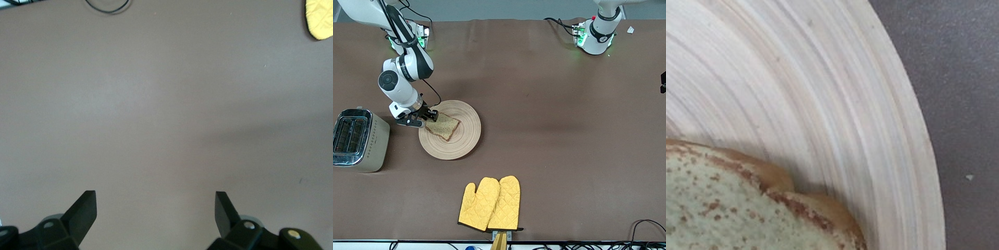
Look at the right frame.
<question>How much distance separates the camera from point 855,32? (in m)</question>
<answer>0.152</answer>
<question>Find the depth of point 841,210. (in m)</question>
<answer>0.150</answer>
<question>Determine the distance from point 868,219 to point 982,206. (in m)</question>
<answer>0.051</answer>
